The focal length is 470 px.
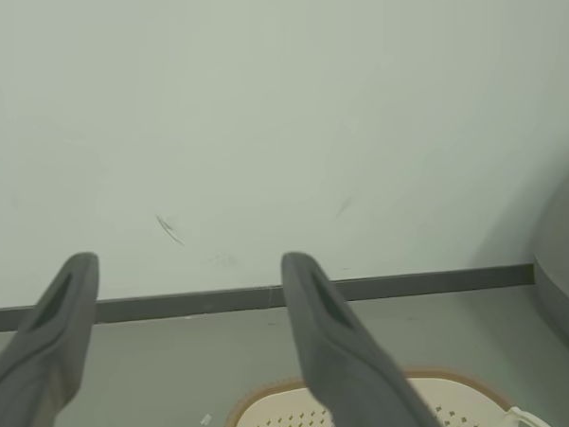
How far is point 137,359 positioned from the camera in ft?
2.147

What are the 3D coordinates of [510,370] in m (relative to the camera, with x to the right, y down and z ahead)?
(0.319, 0.224, 0.721)

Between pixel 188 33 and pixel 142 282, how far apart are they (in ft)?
1.267

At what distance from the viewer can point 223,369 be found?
662 mm

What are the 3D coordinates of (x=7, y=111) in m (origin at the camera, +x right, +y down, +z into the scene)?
(-0.330, -0.123, 0.501)

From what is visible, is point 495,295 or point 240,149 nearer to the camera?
point 240,149

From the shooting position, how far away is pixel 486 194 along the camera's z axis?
0.743 metres

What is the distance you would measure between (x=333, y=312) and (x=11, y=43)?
52.6cm

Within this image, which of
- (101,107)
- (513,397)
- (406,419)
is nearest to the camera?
(406,419)

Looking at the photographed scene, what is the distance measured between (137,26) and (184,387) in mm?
471

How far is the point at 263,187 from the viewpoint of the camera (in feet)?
2.134

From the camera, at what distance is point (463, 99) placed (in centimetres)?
63.7

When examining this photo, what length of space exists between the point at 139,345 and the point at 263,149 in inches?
13.65

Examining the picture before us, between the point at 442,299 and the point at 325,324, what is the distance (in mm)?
787

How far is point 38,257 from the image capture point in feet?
2.063

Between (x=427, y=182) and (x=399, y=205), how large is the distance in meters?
0.051

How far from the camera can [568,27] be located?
60.7 centimetres

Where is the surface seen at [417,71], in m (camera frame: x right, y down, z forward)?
(0.162, -0.175, 0.599)

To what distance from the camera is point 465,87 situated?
0.627 metres

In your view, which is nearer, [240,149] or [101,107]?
[101,107]

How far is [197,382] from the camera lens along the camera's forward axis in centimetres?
63.7

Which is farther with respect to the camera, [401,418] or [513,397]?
[513,397]

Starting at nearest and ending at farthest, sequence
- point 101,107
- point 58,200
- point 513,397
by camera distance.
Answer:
point 101,107 < point 58,200 < point 513,397
